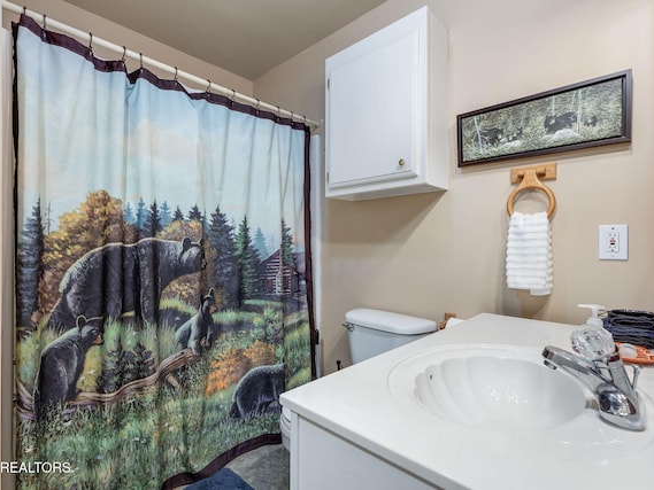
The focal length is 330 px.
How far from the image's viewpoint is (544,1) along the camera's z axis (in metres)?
1.23

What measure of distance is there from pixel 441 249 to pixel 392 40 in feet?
3.09

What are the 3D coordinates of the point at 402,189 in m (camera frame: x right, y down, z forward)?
(0.35, -0.26, 1.52)

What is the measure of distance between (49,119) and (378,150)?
1235 mm

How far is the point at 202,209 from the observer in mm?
1573

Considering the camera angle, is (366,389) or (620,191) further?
(620,191)

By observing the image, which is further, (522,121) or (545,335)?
(522,121)

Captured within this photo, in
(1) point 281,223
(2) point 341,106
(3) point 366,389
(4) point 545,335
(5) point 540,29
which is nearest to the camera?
(3) point 366,389

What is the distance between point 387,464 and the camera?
496mm

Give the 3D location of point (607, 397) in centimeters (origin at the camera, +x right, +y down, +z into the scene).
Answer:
(48, 26, 55)

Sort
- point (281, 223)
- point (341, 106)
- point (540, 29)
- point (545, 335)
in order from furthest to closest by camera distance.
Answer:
point (281, 223), point (341, 106), point (540, 29), point (545, 335)

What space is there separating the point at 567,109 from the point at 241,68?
209cm

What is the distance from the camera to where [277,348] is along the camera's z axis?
1819 millimetres

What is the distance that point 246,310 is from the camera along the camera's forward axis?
1720mm

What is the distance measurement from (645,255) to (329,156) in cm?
129

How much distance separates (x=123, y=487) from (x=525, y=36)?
2.39 meters

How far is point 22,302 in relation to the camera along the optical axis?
110 centimetres

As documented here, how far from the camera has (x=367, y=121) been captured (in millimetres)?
1487

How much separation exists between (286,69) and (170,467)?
2.39 metres

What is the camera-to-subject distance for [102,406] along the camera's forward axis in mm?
1272

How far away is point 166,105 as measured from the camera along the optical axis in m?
1.45

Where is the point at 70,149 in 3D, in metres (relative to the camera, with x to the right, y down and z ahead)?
(-0.93, -0.35, 1.22)

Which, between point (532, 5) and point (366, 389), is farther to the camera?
point (532, 5)
